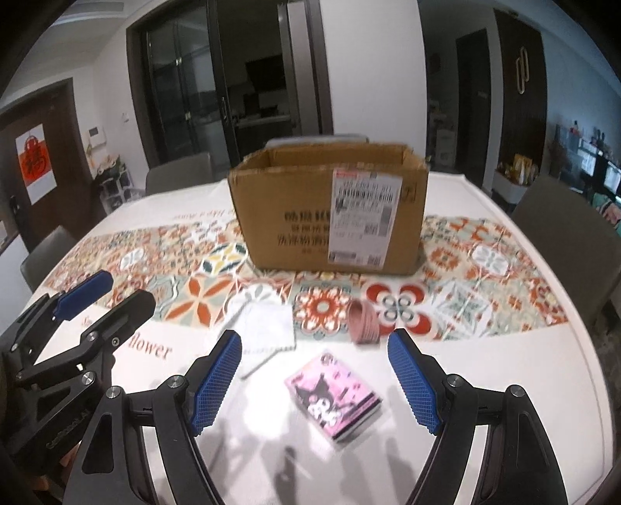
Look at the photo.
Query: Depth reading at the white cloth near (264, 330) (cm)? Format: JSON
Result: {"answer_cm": 26.2}
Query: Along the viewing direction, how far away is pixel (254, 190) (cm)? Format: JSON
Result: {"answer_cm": 26.4}
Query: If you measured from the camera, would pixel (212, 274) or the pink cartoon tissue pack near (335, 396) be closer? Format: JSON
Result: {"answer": "pink cartoon tissue pack near (335, 396)"}
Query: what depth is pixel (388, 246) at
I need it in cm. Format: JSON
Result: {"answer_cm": 28.3}
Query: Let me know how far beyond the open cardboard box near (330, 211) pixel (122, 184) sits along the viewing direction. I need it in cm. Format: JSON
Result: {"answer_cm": 126.4}
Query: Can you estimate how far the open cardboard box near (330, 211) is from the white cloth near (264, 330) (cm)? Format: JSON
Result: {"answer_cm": 15.4}
